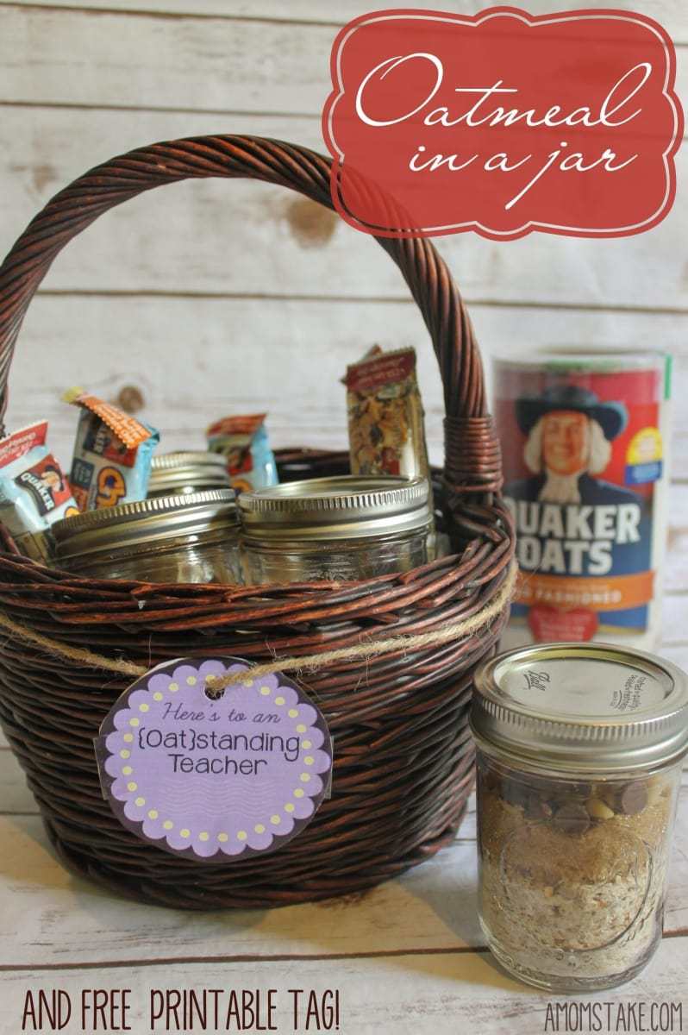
Measured in 3D, the distance from the mason jar at [335, 529] to the snack bar package at [386, 415] is 11.3 cm.
In reality, the purple scalloped gift tag is 8.1 cm wide.
The snack bar package at [386, 415] is roughly 3.2 cm across.
The longest visible dimension of the silver jar lid at [337, 508] is 6.8 cm.
Looking through the camera, the purple scalloped gift tag is about 51.2 cm away.
